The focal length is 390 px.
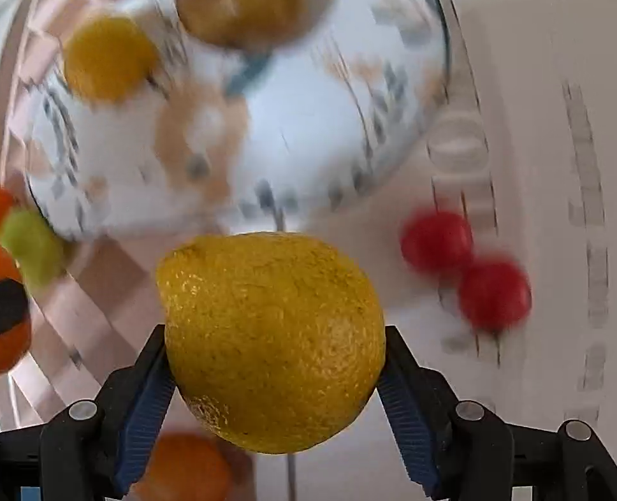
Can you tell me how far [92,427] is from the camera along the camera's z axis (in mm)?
69

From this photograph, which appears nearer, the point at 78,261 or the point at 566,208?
the point at 566,208

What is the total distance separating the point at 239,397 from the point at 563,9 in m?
0.224

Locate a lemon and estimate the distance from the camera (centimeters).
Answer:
(273, 341), 8.3 centimeters

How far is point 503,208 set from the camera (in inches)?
6.23

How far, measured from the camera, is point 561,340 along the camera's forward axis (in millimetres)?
148

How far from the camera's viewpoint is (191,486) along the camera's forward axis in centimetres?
16.1

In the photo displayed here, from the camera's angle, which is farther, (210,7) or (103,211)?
(103,211)

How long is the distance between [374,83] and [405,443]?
0.484 ft

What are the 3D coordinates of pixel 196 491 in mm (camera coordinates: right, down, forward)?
(-52, 119, 161)

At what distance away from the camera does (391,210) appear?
175mm

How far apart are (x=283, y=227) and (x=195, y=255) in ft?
0.322

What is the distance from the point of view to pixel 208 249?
0.097m

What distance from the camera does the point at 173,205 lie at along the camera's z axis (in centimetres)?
19.4

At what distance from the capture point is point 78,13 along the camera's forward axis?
0.259 metres

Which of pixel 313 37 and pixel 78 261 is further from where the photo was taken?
pixel 78 261

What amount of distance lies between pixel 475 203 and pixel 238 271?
11.9 centimetres

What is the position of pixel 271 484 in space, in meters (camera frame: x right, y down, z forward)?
(-0.018, 0.132, 0.192)
